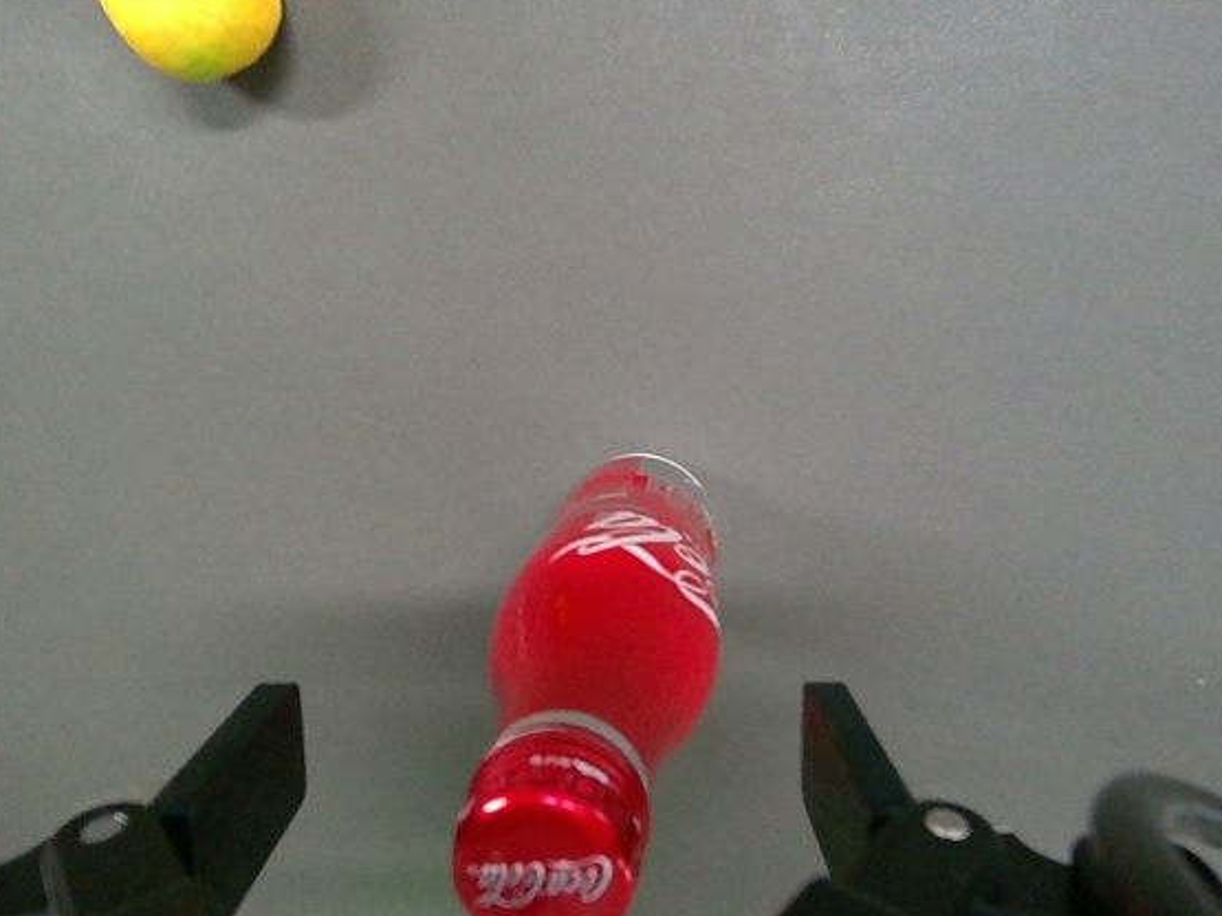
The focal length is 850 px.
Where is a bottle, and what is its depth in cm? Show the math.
Position in the image: (606, 639)
Opposite edges: (492, 680), (698, 719)
Size in the image = √((698 − 492)² + (719 − 680)²) = 210 px
Real size ≈ 4.0 cm
Depth = focal length × real size / size in the image = 850 × 4.0 / 210 = 16.2 cm
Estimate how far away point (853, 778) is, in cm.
10.6
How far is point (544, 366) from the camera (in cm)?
29.5
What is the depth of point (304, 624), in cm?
31.5
